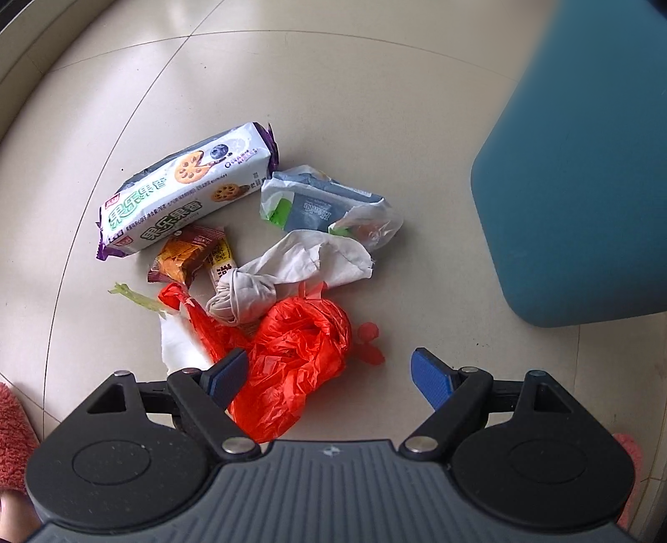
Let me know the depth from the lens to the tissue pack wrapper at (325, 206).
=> 23.6 centimeters
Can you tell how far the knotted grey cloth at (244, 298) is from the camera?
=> 20.7 centimeters
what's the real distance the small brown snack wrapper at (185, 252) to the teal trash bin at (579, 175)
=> 28.2 centimeters
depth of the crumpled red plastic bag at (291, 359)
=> 19.7 centimeters
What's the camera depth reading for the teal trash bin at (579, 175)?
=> 12.5 centimeters
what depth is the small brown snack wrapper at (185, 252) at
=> 23.4 centimeters
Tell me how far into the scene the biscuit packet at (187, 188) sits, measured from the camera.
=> 22.0 centimeters
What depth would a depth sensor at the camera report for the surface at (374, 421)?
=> 22.7 centimeters
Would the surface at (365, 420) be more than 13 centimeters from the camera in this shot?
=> yes
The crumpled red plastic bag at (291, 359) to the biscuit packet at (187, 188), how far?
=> 15.4 centimeters
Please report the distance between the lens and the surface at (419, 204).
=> 27.7 centimeters
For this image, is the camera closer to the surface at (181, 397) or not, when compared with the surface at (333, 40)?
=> yes
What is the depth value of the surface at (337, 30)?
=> 34.5 centimeters
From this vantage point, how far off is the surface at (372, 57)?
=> 33.0 centimeters
